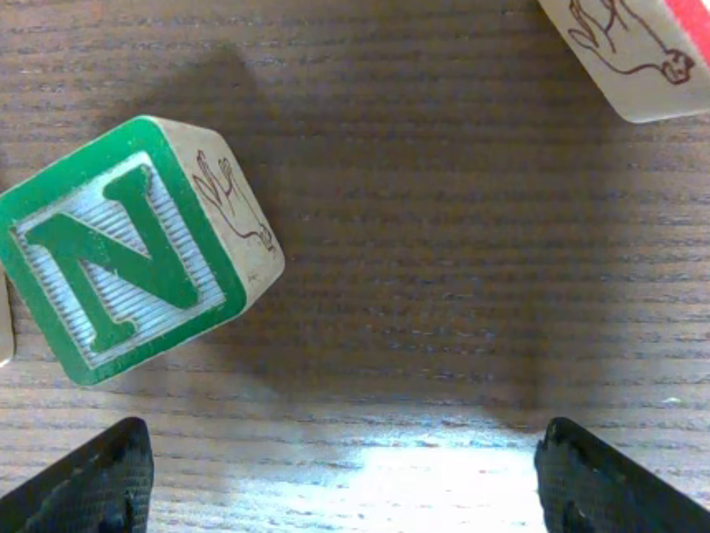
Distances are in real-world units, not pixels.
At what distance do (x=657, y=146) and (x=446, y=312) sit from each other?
0.05m

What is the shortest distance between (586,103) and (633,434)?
2.46 inches

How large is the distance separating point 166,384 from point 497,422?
2.59 inches

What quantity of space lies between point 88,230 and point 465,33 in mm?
69

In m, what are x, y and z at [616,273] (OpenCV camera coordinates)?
(0.047, 0.001, 0.099)

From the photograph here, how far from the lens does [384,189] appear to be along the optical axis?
98mm

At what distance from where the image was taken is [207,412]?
4.24 inches

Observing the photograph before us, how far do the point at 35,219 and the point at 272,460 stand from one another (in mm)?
65

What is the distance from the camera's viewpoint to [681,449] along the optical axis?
0.10 meters

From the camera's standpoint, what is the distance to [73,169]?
0.07 meters

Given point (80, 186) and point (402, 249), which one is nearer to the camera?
point (80, 186)

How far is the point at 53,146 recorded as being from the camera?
0.10 meters

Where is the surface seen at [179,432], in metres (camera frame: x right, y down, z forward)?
(-0.036, 0.034, 0.109)

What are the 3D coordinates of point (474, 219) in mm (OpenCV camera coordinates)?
(22, -9, 98)

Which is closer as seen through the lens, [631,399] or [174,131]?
[174,131]

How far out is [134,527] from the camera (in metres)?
0.09

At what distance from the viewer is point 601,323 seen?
0.329ft

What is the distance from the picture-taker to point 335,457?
0.354 feet

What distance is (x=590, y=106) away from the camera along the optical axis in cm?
9.4

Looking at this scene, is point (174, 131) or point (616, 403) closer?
point (174, 131)

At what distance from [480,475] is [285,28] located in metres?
0.09
